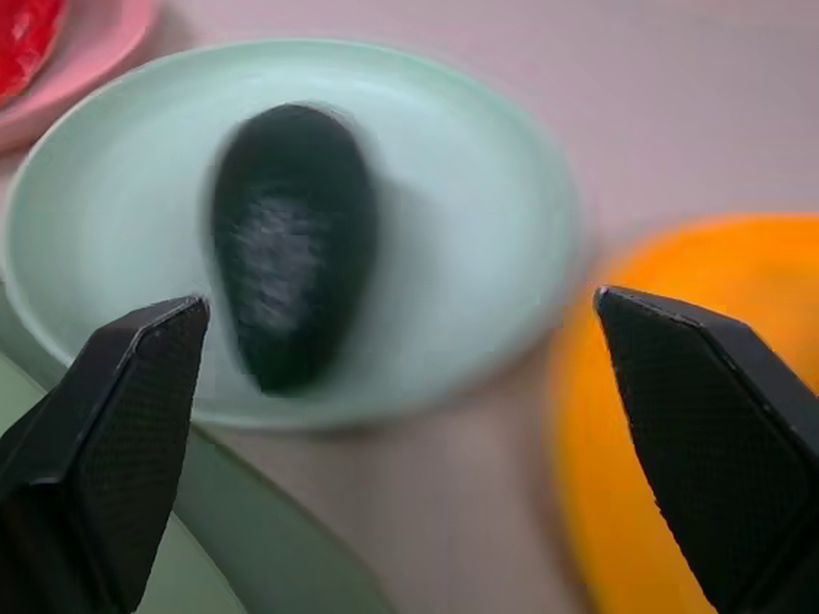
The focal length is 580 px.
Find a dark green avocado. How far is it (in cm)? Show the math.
Location: (294, 195)
Endpoints: (214, 248), (376, 248)
Size in the image = 376 − 214 = 162 px
Real size ≈ 4.6 cm
Distance from the camera = focal length × real size / size in the image = 580 × 4.6 / 162 = 16.5 cm
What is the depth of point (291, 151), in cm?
16.8
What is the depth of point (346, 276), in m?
0.15
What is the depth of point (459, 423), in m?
0.16
